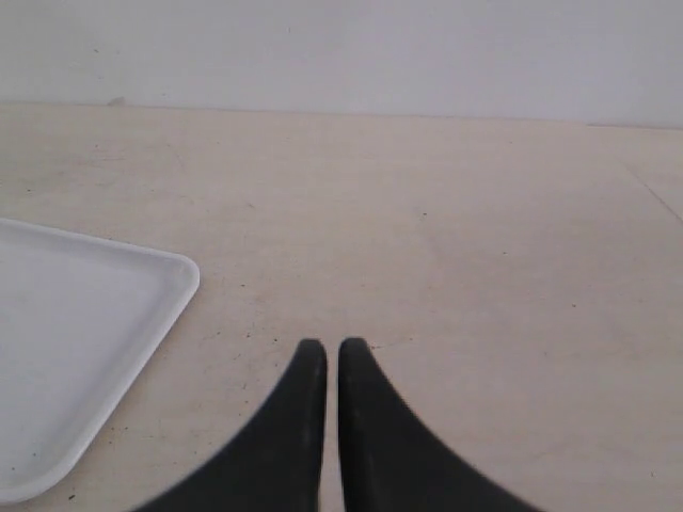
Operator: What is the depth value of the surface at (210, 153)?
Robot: 0.559 m.
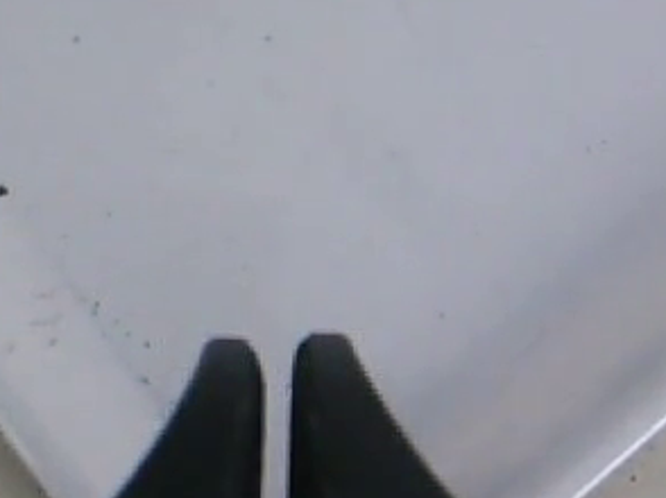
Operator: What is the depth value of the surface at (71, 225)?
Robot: 0.183 m.
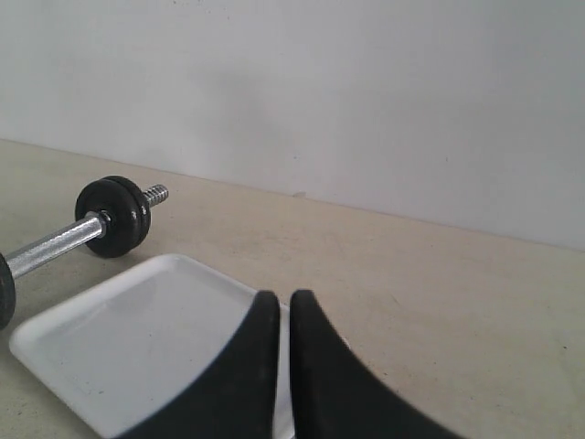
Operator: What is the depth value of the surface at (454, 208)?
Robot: 0.649 m.
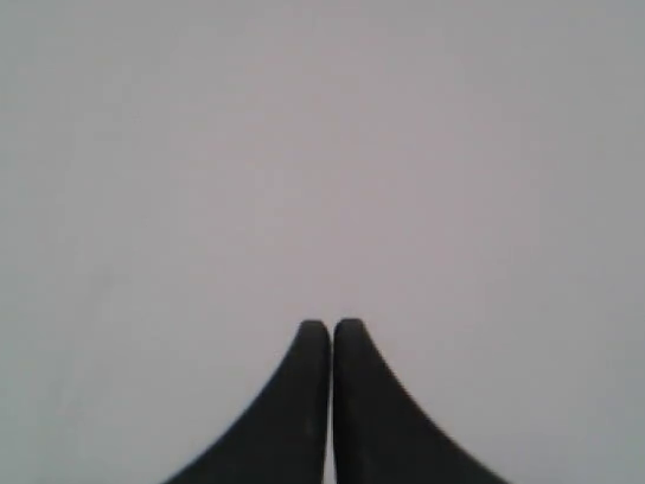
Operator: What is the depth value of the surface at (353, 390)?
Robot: 0.089 m.
